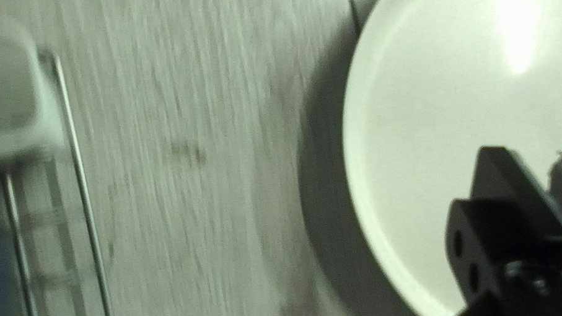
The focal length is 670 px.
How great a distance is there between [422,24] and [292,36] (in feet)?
0.232

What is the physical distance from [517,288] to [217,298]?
0.233 metres

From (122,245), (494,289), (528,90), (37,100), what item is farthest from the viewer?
(528,90)

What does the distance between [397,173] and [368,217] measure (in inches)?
1.24

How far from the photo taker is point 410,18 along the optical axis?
359 millimetres

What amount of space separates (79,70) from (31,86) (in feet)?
0.314

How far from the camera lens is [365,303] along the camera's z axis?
341 mm

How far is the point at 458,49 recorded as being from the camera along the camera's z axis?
36.4 cm

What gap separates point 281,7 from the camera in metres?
0.351

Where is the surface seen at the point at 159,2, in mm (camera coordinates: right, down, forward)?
(-61, -78, 340)

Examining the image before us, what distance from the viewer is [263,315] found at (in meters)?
0.331

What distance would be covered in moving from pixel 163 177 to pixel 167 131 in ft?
0.075

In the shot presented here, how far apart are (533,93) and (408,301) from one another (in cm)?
13.7

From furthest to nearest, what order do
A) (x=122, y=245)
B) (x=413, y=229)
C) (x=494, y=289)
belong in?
(x=413, y=229) > (x=122, y=245) > (x=494, y=289)

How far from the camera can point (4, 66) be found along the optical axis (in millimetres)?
231

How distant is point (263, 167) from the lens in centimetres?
34.0

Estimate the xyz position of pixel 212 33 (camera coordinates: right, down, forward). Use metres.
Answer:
(-0.035, -0.063, 0.343)

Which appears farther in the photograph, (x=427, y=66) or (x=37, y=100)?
(x=427, y=66)

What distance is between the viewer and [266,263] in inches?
13.16

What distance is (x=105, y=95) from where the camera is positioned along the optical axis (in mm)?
329

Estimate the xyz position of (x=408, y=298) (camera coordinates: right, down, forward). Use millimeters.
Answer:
(62, 69, 324)

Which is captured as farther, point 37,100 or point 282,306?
point 282,306
